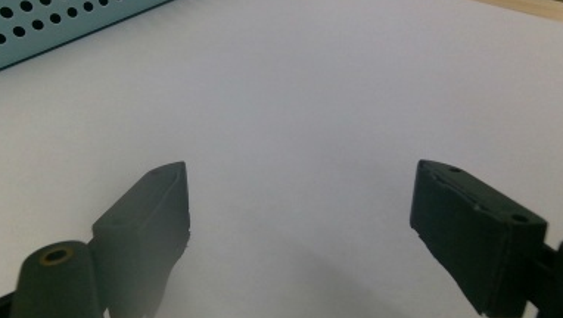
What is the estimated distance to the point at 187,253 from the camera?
151mm

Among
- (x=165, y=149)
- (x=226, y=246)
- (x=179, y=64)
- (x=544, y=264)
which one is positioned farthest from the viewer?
(x=179, y=64)

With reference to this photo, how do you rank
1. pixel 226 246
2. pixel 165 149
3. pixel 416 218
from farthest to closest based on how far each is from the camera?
pixel 165 149
pixel 226 246
pixel 416 218

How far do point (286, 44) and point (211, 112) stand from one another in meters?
0.099

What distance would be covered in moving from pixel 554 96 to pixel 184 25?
29.8cm

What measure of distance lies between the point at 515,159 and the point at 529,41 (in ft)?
0.461

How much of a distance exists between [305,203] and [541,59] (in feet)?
0.727

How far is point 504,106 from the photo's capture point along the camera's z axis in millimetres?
212

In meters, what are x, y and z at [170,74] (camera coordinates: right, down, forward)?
(-0.087, -0.067, 0.249)

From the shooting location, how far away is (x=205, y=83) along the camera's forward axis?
0.785 feet

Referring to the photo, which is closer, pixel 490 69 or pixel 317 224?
pixel 317 224

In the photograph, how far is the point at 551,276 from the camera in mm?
62

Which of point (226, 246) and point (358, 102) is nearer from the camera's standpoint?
point (226, 246)

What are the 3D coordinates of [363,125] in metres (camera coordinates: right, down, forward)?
(0.051, -0.021, 0.204)

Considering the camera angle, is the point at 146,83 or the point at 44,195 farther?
the point at 146,83

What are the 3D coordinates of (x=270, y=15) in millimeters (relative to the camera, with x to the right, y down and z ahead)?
(-11, -138, 308)

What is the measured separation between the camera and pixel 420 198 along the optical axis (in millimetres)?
94

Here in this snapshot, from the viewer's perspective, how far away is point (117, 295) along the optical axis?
0.066m

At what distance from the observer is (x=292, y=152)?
0.191 m

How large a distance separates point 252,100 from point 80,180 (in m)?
0.118

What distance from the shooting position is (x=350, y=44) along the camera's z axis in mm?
268

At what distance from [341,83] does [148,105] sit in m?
0.139

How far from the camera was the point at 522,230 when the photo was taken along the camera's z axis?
6.5 cm
